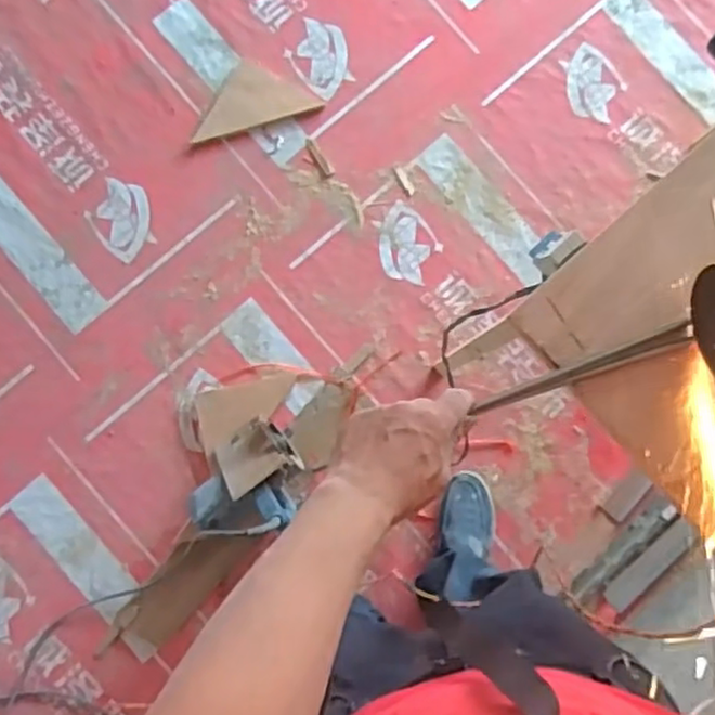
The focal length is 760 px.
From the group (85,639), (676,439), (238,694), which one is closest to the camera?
(238,694)

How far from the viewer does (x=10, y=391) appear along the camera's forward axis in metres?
1.400

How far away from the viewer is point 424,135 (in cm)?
147.6

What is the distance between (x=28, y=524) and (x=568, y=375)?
44.94 inches

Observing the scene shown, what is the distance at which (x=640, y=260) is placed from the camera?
0.631 meters

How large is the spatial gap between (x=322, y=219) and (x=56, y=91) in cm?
54.3

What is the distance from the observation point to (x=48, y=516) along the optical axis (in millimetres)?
1394

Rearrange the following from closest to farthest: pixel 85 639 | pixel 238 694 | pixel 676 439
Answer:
pixel 238 694, pixel 676 439, pixel 85 639

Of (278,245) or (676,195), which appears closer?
(676,195)

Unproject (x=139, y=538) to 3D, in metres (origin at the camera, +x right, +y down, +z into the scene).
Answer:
(-0.410, 0.341, 1.419)

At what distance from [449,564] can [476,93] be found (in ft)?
2.939

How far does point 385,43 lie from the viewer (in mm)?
1469

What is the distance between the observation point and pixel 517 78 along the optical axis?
58.36 inches

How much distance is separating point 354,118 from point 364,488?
1099 mm

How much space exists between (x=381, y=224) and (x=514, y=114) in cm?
34.1

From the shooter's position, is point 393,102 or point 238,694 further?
point 393,102

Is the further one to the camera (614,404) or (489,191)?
(489,191)

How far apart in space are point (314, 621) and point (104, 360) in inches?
43.84

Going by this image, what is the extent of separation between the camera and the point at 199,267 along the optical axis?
4.716 ft

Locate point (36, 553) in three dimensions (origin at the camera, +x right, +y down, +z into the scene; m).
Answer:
(-0.591, 0.361, 1.394)

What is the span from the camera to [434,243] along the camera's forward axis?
4.808 ft

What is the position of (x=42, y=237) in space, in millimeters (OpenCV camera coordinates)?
(-584, -222, 1419)

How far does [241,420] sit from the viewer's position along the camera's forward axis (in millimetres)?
1422
